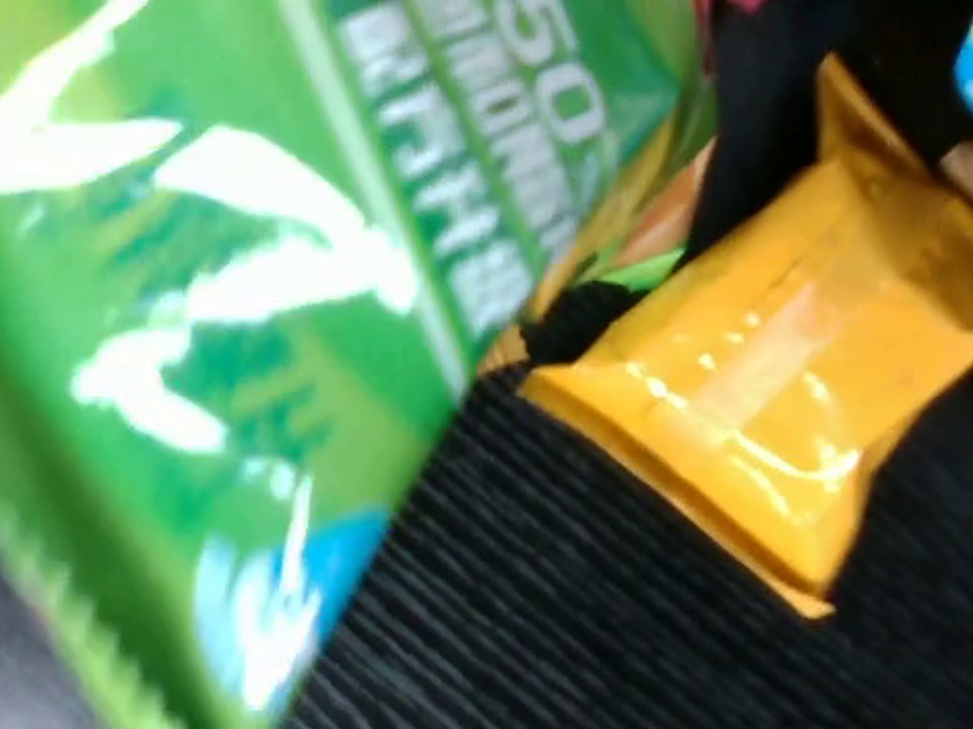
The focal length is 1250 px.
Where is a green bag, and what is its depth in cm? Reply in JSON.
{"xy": [176, 267], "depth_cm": 9.9}
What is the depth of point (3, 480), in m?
0.101
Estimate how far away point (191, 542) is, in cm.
10.3
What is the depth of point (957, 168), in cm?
23.5
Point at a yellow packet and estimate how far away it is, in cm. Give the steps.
Pixel: (755, 391)
Endpoints: (672, 500), (960, 195)
Span in the image = sqrt((960 - 672)^2 + (500 - 195)^2) = 419 px
True span: about 7.6 cm
Depth = focal length * true span / span in the image = 1250 * 7.6 / 419 = 22.7 cm
